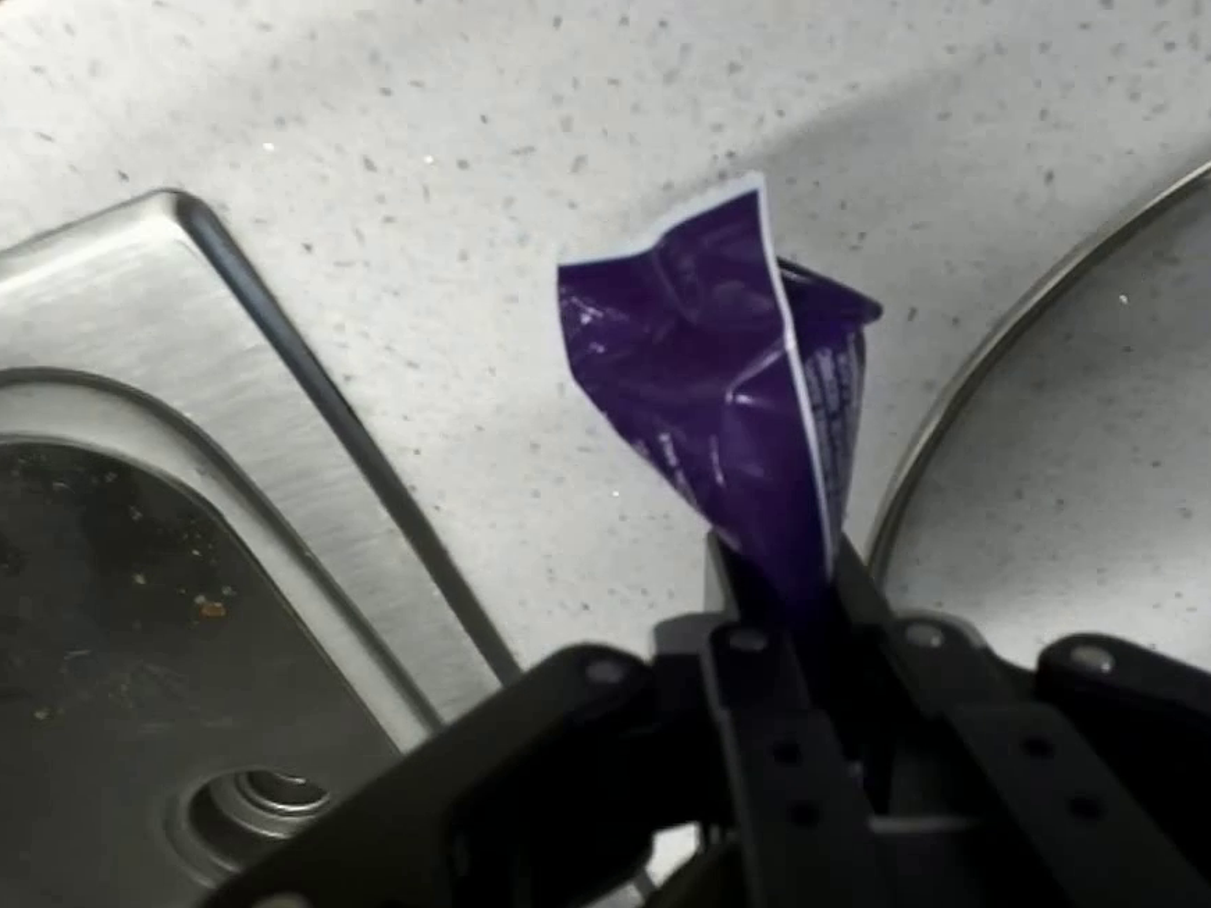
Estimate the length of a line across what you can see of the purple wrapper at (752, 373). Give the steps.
Physical size: about 3.7 cm
Opposite edges: (652, 467), (845, 287)
Size in the image = sqrt((845 - 652)^2 + (467 - 287)^2) = 264 px
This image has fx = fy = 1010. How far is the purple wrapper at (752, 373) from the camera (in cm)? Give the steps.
Depth = focal length * physical size / size in the image = 1010 * 3.7 / 264 = 14.2 cm
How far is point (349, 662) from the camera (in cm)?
29.8
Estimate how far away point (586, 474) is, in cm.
26.1
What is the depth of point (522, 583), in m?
0.28
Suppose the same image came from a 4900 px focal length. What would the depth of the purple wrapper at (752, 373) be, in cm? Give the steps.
Depth = focal length * physical size / size in the image = 4900 * 3.7 / 264 = 68.7 cm
